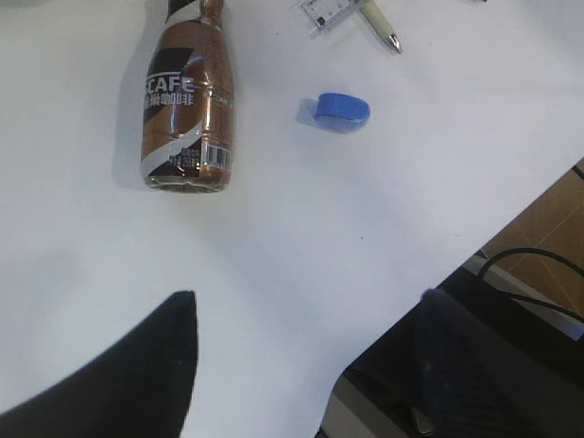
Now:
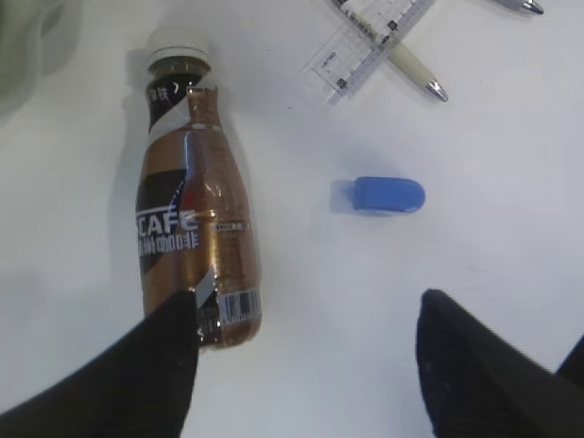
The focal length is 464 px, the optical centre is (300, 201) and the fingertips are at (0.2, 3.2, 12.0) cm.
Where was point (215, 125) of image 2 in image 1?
[218, 26]
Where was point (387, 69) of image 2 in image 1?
[359, 19]
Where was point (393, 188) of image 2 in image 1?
[347, 103]
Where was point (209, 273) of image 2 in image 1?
[197, 126]
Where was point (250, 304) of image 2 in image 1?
[224, 159]
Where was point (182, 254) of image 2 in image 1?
[180, 107]
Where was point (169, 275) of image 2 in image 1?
[167, 121]
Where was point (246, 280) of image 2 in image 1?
[224, 142]
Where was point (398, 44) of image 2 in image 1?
[370, 0]
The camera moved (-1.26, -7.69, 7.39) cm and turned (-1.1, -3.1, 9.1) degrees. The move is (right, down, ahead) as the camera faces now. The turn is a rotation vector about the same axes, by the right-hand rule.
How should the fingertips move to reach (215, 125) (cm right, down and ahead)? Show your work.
In image 1: (218, 26)
Lens distortion: small
Without the rotation = (218, 26) rotated by (1.1, 3.1, -9.1) degrees = (216, 31)
Disparity in y = 31 - 125 = -94 px
Pixels from centre = 31 - 201 = -170 px
Depth = (focal length * move down - pixels from centre * move ahead) / disparity = (464 * (-7.69) - (-170) * 7.39) / (-94) = (-3568.16 - (-1256.3)) / (-94) = -2311.86 / (-94) = 24.6 cm
Right of the camera = (x - centre x) * depth / focal length = (215 - 300) * 24.6 / 464 = -4.5 cm
Down from the camera = (y - centre y) * depth / focal length = (125 - 201) * 24.6 / 464 = -4.0 cm
Offset = (right, down, depth) - fingertips = (-4.5, -4.0, 24.6) - (0.2, 3.2, 12.0) = (-4.7, -7.2, 12.6) cm
Between the fingers? no
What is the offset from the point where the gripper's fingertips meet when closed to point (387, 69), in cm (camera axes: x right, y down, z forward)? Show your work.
In image 1: (359, 19)
Lens distortion: small
Without the rotation = (359, 19) rotated by (1.1, 3.1, -9.1) degrees = (354, -2)
Disparity in y = -2 - 69 = -71 px
Pixels from centre = -2 - 201 = -203 px
Depth = (focal length * move down - pixels from centre * move ahead) / disparity = (464 * (-7.69) - (-203) * 7.39) / (-71) = (-3568.16 - (-1500.17)) / (-71) = -2067.99 / (-71) = 29.1 cm
Right of the camera = (x - centre x) * depth / focal length = (387 - 300) * 29.1 / 464 = 5.5 cm
Down from the camera = (y - centre y) * depth / focal length = (69 - 201) * 29.1 / 464 = -8.3 cm
Offset = (right, down, depth) - fingertips = (5.5, -8.3, 29.1) - (0.2, 3.2, 12.0) = (5.3, -11.5, 17.1) cm
Between the fingers? no
